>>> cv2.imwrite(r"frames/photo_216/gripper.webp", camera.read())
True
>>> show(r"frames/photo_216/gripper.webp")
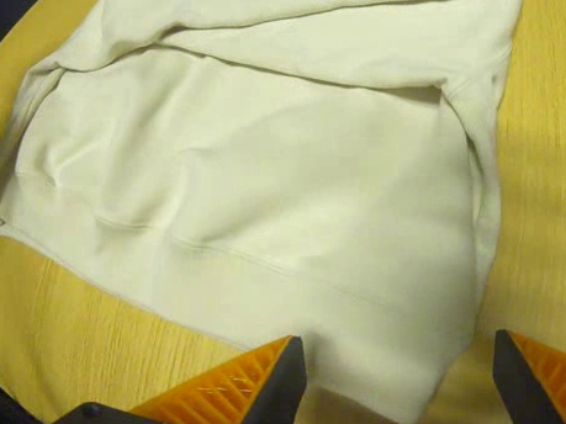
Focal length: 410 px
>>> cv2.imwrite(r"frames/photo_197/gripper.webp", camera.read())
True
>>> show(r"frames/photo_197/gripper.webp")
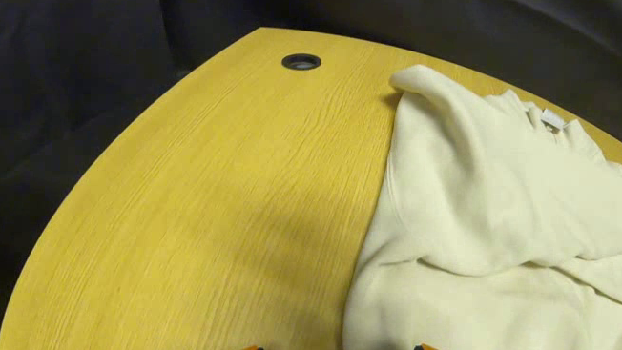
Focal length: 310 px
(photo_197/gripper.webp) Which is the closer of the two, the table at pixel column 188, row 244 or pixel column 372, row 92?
The table at pixel column 188, row 244
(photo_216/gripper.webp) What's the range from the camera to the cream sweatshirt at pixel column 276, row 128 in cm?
24.2 centimeters
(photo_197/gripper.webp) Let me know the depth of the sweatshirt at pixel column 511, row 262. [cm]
18.1 centimeters
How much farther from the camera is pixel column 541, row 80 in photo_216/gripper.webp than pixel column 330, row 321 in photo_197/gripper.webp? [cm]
3.9 centimeters
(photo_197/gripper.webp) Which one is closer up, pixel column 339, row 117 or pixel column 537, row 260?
Pixel column 537, row 260
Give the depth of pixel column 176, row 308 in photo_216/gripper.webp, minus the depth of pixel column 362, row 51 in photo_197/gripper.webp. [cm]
-17.9 centimeters
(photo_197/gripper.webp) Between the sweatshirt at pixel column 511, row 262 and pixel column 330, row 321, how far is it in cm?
14.3 centimeters
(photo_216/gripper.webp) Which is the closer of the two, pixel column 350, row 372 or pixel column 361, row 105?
Pixel column 350, row 372
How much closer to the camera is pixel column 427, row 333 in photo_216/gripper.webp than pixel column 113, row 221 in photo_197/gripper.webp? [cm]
5.1 centimeters
